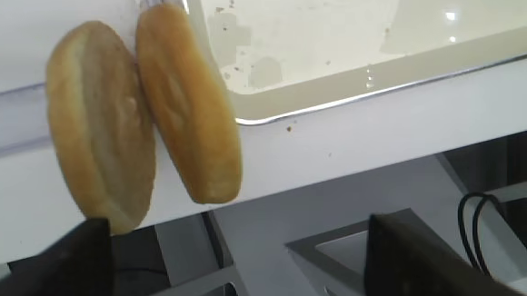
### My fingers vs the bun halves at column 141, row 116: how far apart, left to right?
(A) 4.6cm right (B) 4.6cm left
(B)

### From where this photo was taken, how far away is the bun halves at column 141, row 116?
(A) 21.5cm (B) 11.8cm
(A)

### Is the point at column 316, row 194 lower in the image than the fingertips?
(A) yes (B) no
(B)

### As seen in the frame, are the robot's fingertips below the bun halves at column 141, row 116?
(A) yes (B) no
(A)

